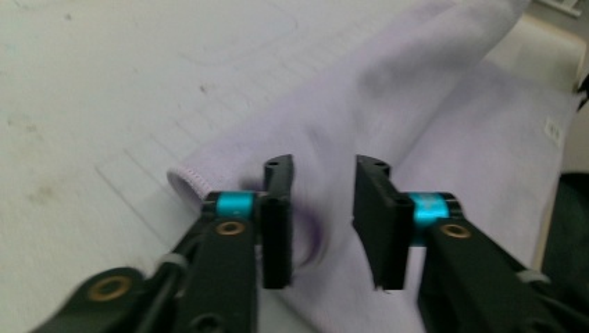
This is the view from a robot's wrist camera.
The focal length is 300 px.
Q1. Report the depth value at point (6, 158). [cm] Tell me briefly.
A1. 17.6 centimetres from the camera.

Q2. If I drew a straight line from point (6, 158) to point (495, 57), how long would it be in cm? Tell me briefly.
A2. Roughly 48.2 centimetres.

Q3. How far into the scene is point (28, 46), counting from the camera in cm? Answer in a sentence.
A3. That's 23.9 centimetres.

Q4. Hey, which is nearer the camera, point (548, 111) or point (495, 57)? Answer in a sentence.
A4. It's point (548, 111).

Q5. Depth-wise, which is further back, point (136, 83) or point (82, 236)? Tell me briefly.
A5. point (136, 83)

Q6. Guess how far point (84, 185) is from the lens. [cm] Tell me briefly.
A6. 17.4 centimetres, roughly.

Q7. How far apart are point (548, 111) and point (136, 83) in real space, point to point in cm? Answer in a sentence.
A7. It's about 39.7 centimetres.

